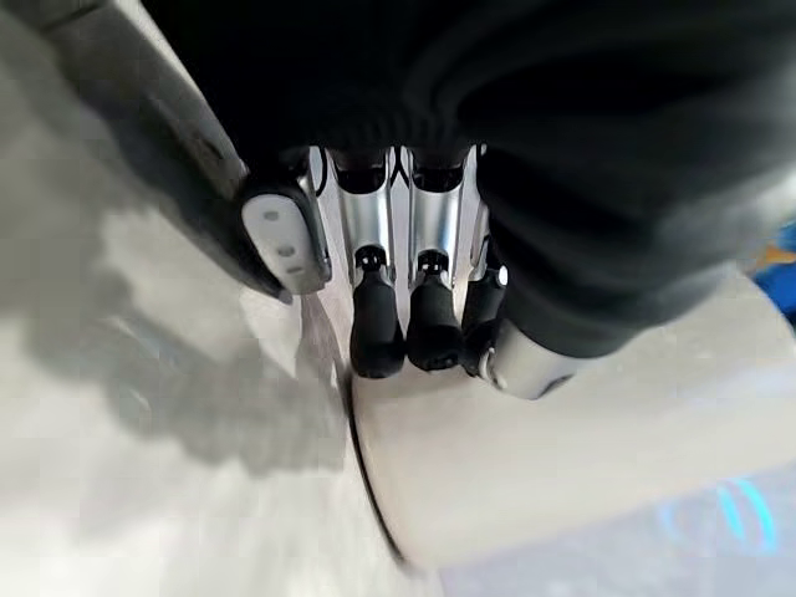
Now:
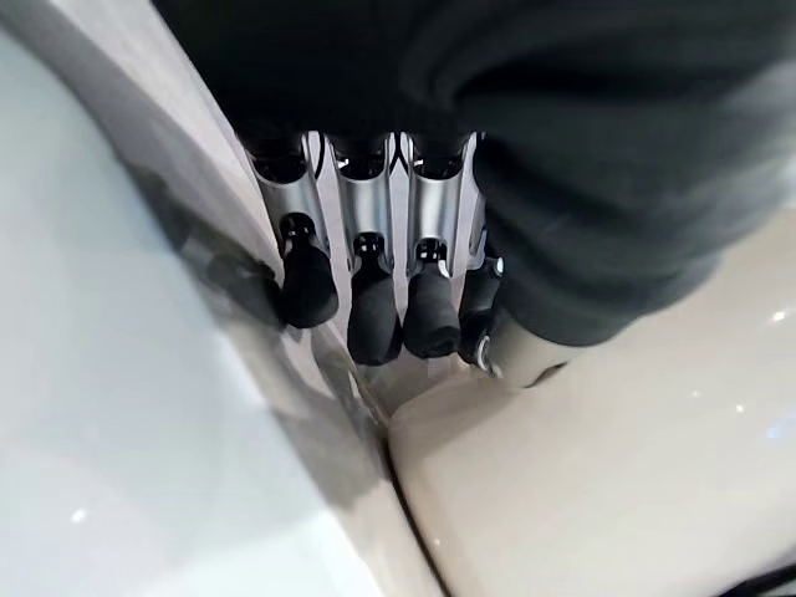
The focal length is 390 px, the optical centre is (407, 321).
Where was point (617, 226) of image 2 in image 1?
on the gripper
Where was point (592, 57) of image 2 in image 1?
on the gripper
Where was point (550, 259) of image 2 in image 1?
on the gripper
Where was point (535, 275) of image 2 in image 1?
on the gripper
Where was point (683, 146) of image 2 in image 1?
on the gripper
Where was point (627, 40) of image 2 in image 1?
on the gripper
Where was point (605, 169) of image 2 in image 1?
on the gripper
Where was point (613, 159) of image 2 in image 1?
on the gripper
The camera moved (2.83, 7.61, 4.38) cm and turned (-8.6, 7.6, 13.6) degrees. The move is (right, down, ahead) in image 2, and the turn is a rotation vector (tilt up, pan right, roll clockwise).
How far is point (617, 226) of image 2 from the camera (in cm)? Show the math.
Same point in image 1: it moves with the camera, so can't triangulate
Depth ≈ 5.8 cm
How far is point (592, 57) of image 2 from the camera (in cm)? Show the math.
Same point in image 1: it moves with the camera, so can't triangulate
Depth ≈ 4.3 cm
